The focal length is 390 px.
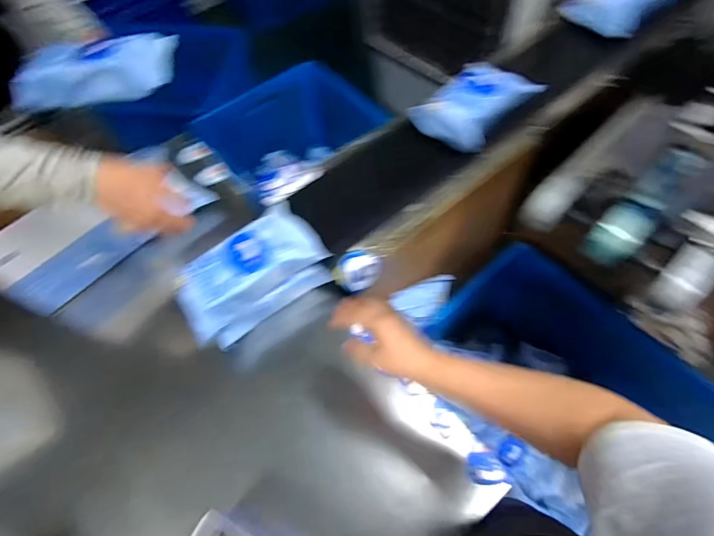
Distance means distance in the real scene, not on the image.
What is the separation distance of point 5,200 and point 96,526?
0.54 meters

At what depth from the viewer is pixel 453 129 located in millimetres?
776

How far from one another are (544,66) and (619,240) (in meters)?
0.75

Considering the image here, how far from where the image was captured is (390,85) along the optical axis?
1.54 metres

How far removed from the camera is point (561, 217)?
0.65m

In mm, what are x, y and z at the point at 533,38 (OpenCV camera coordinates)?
(484, -630, 1066)

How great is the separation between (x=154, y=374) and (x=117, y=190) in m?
0.46

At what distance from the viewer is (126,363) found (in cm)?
81.8

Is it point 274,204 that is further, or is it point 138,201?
point 274,204

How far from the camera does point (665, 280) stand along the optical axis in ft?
1.83

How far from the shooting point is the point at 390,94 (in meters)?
1.57

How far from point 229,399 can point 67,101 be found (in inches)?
22.92

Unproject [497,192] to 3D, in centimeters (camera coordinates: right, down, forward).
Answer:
(39.1, -20.9, 107.6)

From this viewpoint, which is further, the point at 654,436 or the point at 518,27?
the point at 518,27

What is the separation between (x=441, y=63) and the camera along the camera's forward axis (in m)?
1.29

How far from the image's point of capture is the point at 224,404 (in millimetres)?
682

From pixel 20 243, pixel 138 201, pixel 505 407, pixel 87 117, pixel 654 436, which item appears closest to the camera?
pixel 654 436

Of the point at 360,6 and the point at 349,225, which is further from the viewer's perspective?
the point at 360,6

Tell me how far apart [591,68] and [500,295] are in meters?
0.66

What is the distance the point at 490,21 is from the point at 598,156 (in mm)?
684

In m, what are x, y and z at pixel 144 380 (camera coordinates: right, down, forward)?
(-0.456, 0.242, 0.829)

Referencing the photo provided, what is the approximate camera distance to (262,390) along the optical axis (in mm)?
715

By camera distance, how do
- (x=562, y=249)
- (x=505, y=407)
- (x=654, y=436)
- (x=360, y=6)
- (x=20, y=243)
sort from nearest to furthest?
1. (x=654, y=436)
2. (x=505, y=407)
3. (x=20, y=243)
4. (x=562, y=249)
5. (x=360, y=6)
